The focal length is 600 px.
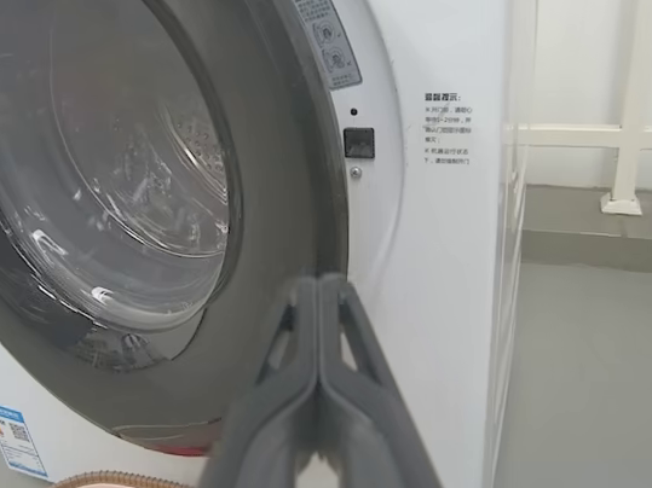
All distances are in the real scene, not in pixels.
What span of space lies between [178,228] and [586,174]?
105.9 centimetres

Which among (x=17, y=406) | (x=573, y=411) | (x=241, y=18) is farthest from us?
(x=573, y=411)

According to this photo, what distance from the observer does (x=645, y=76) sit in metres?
1.126

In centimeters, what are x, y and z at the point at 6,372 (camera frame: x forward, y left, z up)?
(65.6, 36.2, -14.6)

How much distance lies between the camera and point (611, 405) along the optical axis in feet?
2.708

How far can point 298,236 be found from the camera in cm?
34.1

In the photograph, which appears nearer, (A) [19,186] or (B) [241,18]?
(B) [241,18]

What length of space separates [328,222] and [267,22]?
0.109 m

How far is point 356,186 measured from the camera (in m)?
0.434

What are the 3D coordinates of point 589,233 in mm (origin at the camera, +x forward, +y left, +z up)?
(1157, -501, 20)

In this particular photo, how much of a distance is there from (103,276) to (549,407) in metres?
0.614

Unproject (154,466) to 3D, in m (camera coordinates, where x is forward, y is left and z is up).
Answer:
(0.627, 0.184, -0.238)

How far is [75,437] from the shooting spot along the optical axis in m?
0.662

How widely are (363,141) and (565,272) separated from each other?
871 mm

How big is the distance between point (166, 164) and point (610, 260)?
3.093 ft

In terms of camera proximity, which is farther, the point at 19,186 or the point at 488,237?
the point at 19,186

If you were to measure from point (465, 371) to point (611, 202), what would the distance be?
0.924m

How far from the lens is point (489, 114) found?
36.6cm

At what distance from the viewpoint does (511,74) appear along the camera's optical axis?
0.367 metres

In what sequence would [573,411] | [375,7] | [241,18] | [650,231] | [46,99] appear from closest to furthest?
[241,18]
[375,7]
[46,99]
[573,411]
[650,231]

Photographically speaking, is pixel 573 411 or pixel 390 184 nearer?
pixel 390 184

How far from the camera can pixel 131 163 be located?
0.520 metres

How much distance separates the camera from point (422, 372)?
1.503 feet
